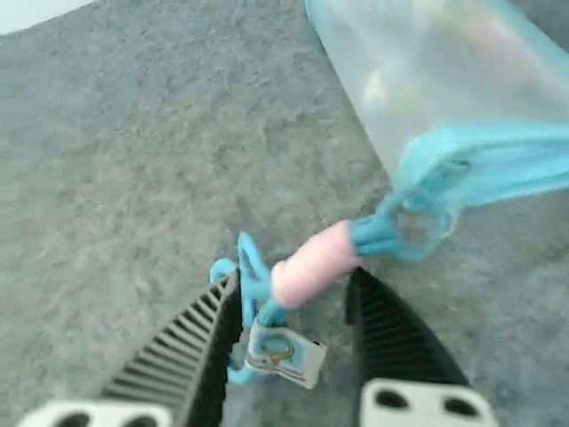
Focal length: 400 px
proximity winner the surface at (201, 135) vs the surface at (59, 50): The surface at (201, 135).
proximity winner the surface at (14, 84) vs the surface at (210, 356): The surface at (210, 356).
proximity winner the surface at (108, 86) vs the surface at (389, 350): The surface at (389, 350).
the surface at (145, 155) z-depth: 23 cm.
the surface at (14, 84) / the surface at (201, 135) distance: 16 cm.
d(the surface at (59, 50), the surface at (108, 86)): 6 cm.
